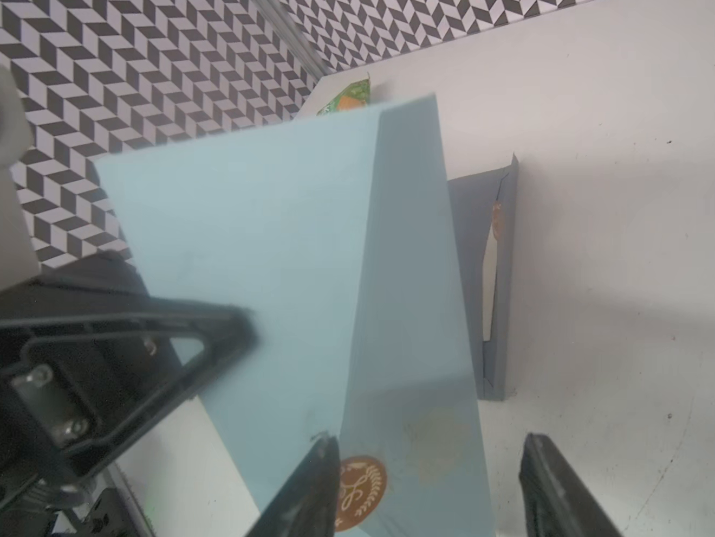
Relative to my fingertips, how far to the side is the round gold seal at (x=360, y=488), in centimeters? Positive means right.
-1.8
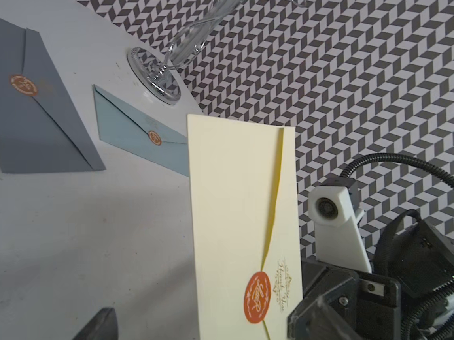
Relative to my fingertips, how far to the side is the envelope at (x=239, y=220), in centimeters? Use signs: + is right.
2.3
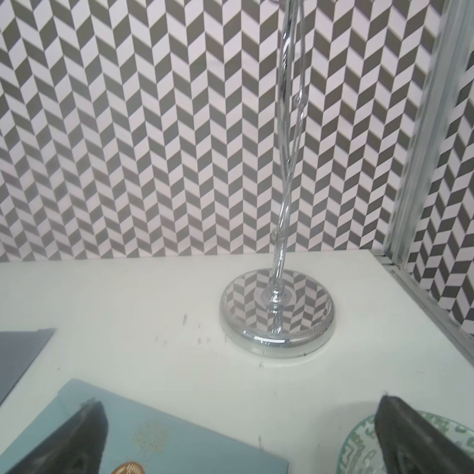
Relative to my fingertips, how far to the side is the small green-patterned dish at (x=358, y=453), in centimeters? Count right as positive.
10.0
